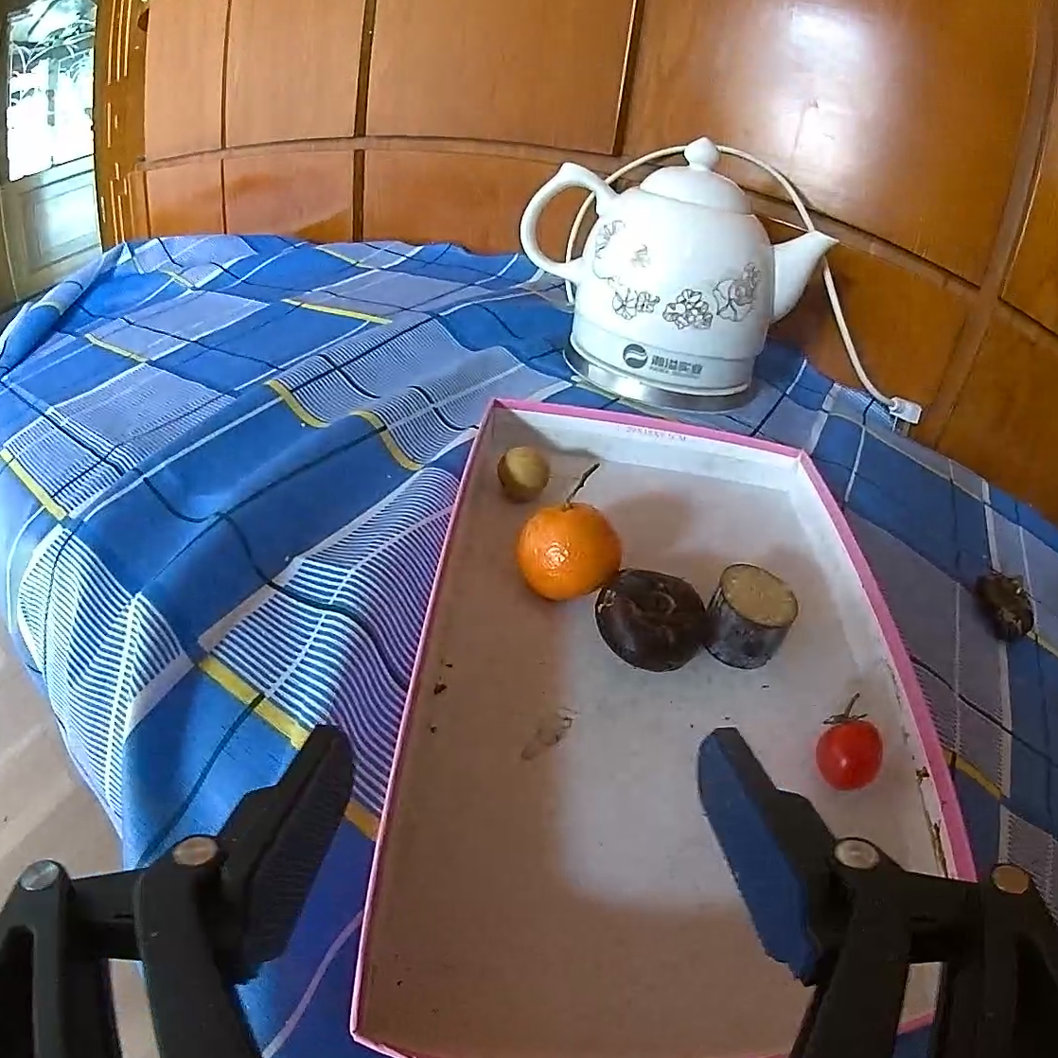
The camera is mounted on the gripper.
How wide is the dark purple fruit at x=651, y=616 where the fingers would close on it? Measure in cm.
Approximately 4.2 cm.

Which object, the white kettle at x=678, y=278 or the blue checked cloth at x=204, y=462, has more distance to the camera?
The white kettle.

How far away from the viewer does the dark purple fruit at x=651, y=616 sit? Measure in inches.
Approximately 8.1 in.

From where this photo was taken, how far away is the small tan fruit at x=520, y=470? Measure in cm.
Approximately 27.5 cm.

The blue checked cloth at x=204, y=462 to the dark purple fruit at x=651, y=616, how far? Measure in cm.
Approximately 24.8 cm.

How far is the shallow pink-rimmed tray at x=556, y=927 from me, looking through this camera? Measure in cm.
Approximately 14.6 cm.

